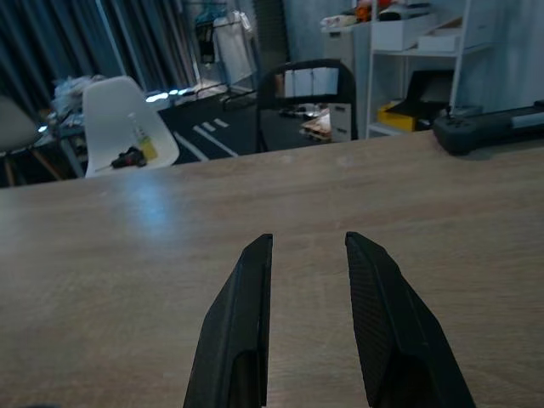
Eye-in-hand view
Prompt: Checking: how far is the point at <405, 167> from my camera right now?
A) 72 cm B) 45 cm
Response: B

Prompt: Checking: how far is the point at <84, 306> from my camera right now?
A) 17 cm B) 32 cm
Response: B

Prompt: Checking: how far is the point at <295, 210> from my camera right now?
A) 64 cm B) 102 cm C) 162 cm D) 40 cm
Response: D

Prompt: Checking: how far is the point at <222, 357> from my camera right now?
A) 6 cm B) 11 cm
Response: A

Prompt: Checking: how far is the point at <369, 319> from my camera right now?
A) 16 cm B) 8 cm
Response: B

Prompt: Checking: how far is the point at <420, 181> from my camera right now?
A) 62 cm B) 28 cm C) 41 cm D) 18 cm
Response: C

Prompt: Between the point at <405, 167> and the point at <369, 319>, what's the distance?
A) 73 cm B) 41 cm
Response: B

Prompt: I'd like the distance from the camera to the point at <122, 155>.
A) 210 cm B) 102 cm C) 71 cm D) 146 cm
Response: D

